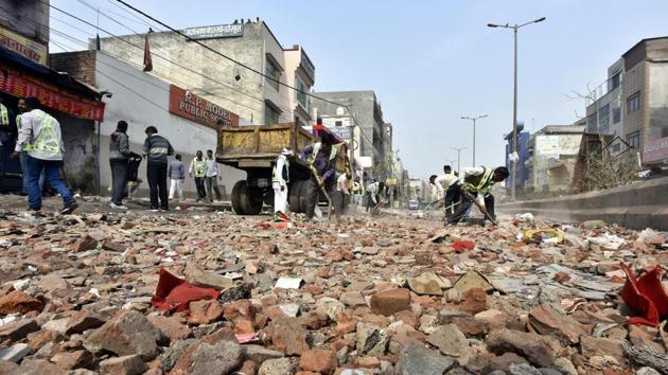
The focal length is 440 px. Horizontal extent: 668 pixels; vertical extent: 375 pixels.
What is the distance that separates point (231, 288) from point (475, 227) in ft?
18.0

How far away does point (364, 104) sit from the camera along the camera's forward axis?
48531 mm

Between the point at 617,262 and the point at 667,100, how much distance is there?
105 ft

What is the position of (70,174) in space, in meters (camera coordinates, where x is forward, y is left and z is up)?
(11.57, 6.97, 0.35)

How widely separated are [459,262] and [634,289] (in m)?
1.38

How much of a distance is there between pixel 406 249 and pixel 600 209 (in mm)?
5208

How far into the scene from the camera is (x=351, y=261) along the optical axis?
3463 mm

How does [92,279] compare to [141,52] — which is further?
[141,52]

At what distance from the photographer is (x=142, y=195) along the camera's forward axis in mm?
13695

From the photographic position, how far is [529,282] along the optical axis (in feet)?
8.85

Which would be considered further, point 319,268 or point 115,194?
point 115,194

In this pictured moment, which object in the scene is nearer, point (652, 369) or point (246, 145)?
point (652, 369)

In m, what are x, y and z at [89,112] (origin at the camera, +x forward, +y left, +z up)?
(11.67, 6.52, 1.99)

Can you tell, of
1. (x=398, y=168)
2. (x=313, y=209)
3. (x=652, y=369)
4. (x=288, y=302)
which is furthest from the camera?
(x=398, y=168)

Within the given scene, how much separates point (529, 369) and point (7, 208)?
7.15 m

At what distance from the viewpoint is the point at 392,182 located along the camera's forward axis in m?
49.8

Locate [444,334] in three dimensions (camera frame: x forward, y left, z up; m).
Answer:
(1.71, -0.43, -0.58)

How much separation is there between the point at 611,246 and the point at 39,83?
11.4m

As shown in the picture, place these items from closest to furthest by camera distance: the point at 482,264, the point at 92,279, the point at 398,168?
1. the point at 92,279
2. the point at 482,264
3. the point at 398,168

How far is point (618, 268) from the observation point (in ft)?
9.73

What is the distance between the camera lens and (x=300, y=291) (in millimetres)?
2461

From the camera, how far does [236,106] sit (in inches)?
935

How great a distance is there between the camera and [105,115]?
1243 cm
